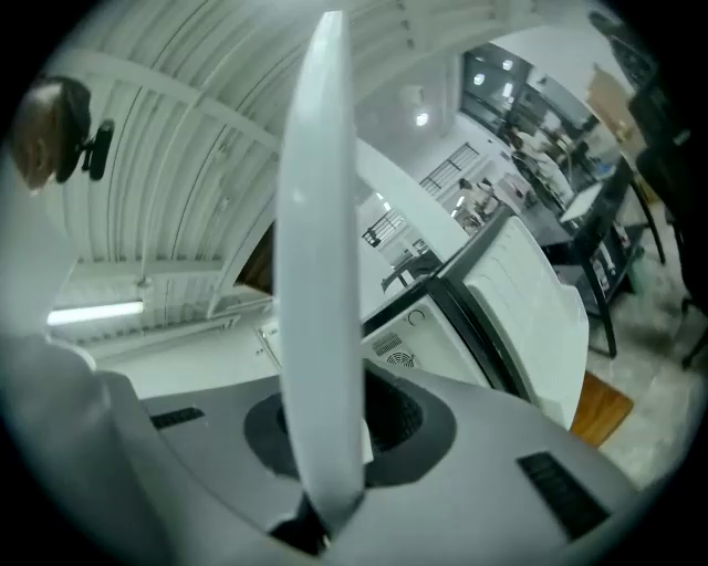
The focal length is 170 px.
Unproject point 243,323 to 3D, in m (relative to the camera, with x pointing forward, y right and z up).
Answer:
(3.301, -2.441, -0.977)

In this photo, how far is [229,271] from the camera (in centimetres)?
195.2

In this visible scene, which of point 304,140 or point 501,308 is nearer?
point 304,140

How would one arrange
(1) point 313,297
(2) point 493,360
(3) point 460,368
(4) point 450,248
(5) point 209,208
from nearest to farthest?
(1) point 313,297 < (2) point 493,360 < (3) point 460,368 < (4) point 450,248 < (5) point 209,208

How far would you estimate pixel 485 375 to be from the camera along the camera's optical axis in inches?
8.18

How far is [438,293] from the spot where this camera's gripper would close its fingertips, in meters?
0.172

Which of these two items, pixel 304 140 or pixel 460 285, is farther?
pixel 460 285

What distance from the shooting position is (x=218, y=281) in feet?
6.584

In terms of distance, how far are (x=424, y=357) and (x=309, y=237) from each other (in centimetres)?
51.7

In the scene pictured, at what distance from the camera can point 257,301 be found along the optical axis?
3132mm

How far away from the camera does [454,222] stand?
0.899m

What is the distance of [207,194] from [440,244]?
207.3 cm

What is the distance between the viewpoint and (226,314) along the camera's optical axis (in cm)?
259.7

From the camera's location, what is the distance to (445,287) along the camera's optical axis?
0.204m

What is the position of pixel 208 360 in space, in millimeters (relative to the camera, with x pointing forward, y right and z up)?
(2236, -2558, -1442)

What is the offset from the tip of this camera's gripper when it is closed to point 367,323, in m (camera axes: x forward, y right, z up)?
(0.184, 0.034, -0.024)

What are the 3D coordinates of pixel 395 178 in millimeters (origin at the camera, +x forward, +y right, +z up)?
(1015, 293, 693)

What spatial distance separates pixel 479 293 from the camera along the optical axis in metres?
0.194

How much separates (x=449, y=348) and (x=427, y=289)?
311 mm

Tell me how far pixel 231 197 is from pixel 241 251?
0.673 m

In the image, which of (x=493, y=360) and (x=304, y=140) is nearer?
(x=304, y=140)

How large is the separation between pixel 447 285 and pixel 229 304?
11.221 feet

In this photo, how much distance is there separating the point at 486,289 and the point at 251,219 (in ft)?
6.647

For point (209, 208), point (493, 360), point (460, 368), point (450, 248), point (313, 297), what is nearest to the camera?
point (313, 297)

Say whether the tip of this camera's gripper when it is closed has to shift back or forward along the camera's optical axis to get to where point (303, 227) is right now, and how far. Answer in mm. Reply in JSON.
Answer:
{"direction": "back", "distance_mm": 53}

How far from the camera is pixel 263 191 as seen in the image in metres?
1.507

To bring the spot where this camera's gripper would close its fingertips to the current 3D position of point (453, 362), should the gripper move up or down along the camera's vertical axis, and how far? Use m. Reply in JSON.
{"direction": "down", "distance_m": 0.186}
